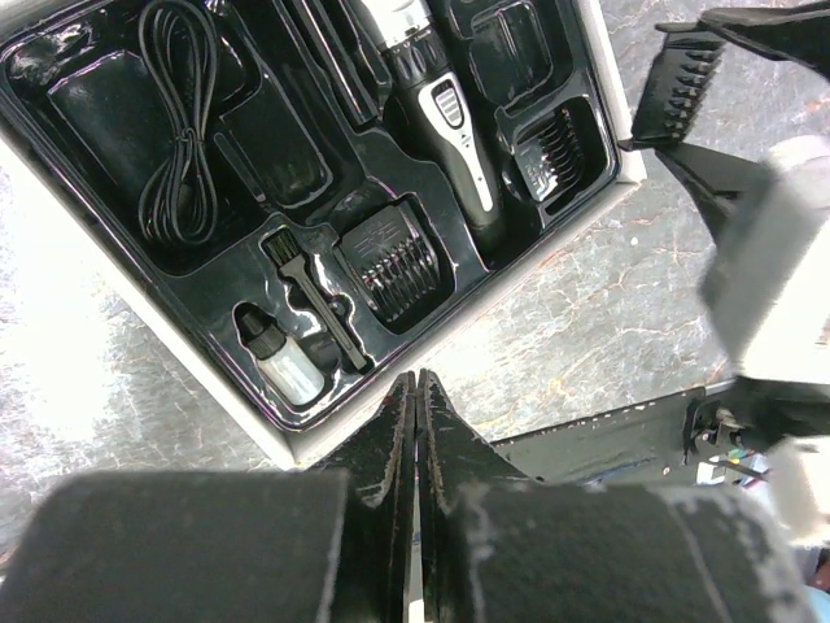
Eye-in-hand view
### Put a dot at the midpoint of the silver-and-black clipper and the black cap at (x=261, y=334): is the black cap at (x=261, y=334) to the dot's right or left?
left

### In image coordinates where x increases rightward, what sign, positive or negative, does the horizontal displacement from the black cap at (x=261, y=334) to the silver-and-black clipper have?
positive

